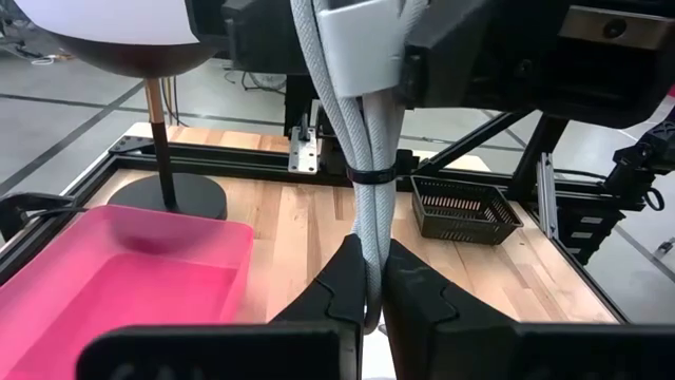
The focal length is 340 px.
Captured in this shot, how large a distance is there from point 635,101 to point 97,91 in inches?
145.11

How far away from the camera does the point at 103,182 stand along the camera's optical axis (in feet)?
1.695

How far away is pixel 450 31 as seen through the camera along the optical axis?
0.072 metres

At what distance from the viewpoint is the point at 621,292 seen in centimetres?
172.0

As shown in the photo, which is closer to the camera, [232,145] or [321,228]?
[321,228]

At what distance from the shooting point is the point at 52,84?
9.476 ft

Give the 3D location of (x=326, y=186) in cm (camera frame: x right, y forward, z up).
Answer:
(-2.5, 61.1, 1.2)

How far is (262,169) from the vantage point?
595mm

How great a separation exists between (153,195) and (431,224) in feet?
1.329

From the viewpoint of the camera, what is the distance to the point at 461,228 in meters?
0.514

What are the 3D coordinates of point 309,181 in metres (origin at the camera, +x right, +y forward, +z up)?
(-0.055, 0.604, 0.022)

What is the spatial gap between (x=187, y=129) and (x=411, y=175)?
1.530 ft

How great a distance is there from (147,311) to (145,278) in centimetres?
4.9

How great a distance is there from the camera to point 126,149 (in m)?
0.575

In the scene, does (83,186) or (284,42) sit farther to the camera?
(83,186)

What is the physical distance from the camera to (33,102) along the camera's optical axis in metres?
2.565

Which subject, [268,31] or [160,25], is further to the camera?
[160,25]
